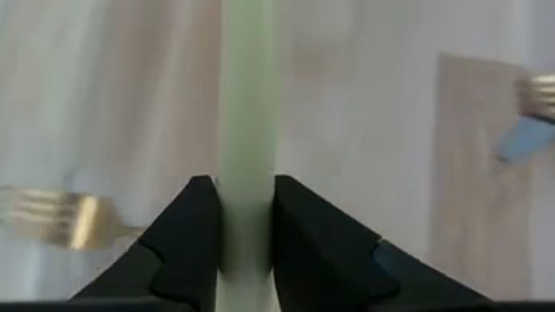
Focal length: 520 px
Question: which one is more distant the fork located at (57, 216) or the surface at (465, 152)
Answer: the surface at (465, 152)

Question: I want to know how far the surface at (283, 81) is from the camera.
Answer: 9.9 inches

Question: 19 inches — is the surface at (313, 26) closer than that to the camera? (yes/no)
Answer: yes

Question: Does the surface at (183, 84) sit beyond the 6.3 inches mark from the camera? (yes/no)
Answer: yes

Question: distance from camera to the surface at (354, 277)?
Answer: 2.7 inches

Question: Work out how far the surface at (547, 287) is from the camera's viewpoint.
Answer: 9.9 inches

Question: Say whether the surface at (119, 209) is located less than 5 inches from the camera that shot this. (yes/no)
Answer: no

